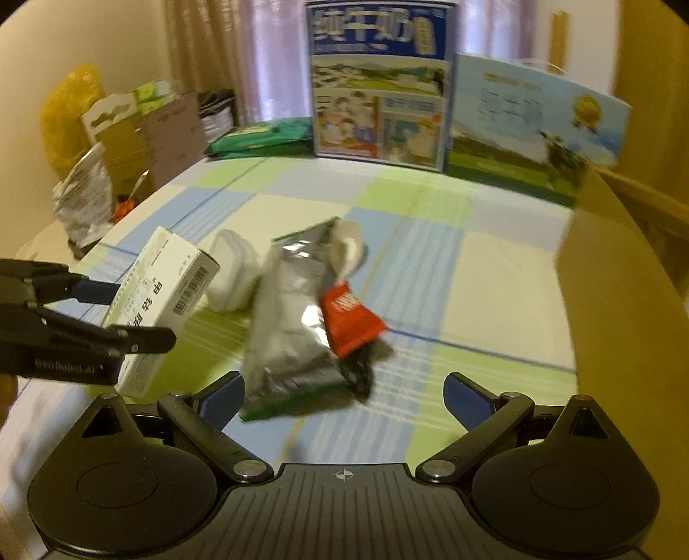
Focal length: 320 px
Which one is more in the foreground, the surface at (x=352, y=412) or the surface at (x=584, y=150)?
the surface at (x=352, y=412)
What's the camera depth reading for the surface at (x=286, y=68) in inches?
48.0 inches
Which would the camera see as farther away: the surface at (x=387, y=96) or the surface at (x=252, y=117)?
the surface at (x=252, y=117)
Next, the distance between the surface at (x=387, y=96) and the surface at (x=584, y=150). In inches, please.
12.2 inches
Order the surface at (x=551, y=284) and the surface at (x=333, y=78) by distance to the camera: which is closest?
the surface at (x=551, y=284)
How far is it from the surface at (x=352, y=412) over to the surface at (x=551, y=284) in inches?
9.9 inches
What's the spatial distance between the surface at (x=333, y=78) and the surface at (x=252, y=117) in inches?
48.0 inches
